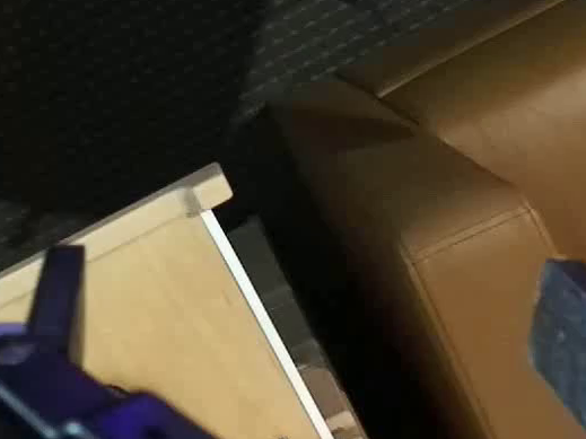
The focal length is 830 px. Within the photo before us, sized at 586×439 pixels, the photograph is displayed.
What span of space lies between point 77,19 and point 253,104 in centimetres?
29.7

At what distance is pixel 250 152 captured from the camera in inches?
51.08

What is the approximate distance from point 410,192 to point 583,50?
0.903 feet

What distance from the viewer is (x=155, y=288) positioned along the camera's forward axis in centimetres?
59.2

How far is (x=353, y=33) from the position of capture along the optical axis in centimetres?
126.8

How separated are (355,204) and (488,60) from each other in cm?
25.3

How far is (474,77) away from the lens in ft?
2.881

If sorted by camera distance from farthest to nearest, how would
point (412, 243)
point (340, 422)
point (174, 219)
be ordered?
point (340, 422) → point (412, 243) → point (174, 219)

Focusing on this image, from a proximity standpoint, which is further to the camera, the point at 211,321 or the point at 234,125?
the point at 234,125

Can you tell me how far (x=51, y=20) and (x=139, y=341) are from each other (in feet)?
2.431

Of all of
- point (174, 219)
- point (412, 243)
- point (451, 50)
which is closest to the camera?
point (174, 219)

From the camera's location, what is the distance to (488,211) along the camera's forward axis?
2.049ft

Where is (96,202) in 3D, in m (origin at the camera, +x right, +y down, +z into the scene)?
(-0.310, -0.026, 1.277)

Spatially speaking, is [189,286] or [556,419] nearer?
[189,286]

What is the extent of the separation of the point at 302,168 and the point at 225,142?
0.149 meters

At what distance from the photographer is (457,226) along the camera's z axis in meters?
0.625

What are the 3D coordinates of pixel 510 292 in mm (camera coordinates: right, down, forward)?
(153, 52, 627)

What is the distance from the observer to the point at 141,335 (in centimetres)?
60.3

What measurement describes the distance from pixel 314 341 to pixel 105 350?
0.982 ft

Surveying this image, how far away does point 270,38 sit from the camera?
1.251 metres

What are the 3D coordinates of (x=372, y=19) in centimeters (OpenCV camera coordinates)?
(11.5, -30.1, 126.6)

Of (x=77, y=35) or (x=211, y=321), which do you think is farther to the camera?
(x=77, y=35)

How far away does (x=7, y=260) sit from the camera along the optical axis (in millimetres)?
1277
